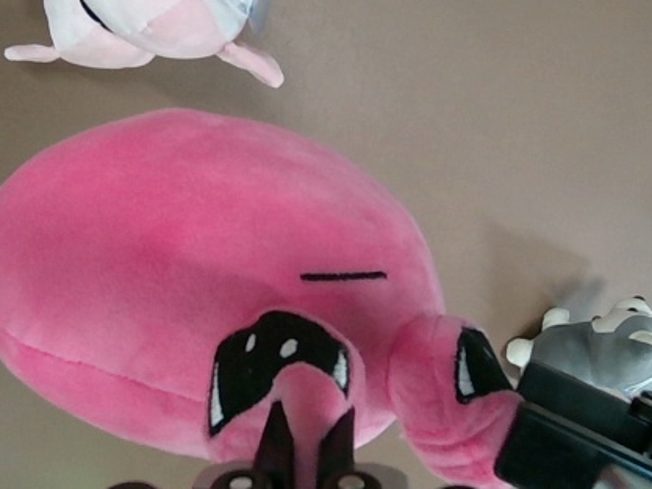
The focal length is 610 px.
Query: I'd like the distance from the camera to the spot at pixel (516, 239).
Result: Roughly 737 millimeters
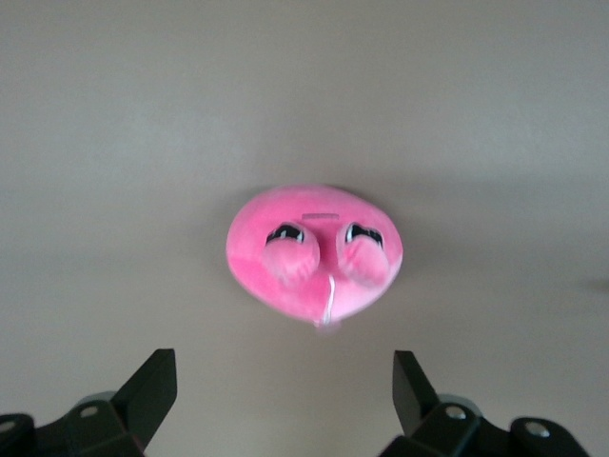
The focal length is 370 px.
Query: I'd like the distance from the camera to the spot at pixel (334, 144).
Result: Roughly 456 millimeters
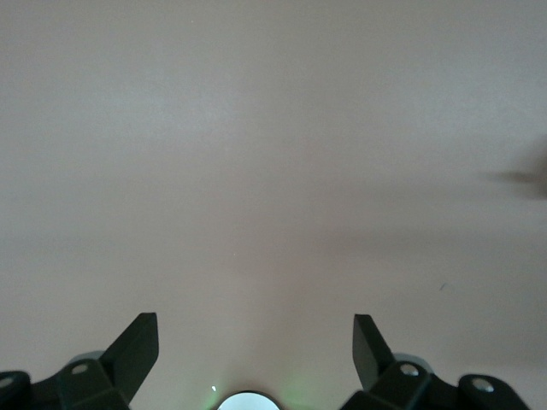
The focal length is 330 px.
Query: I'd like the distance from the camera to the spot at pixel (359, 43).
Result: Roughly 567 millimeters
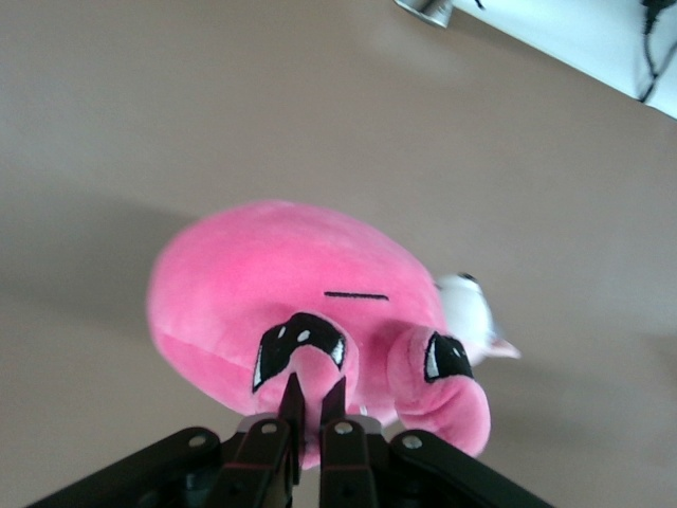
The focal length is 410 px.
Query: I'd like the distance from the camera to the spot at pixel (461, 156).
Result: Roughly 596 millimeters
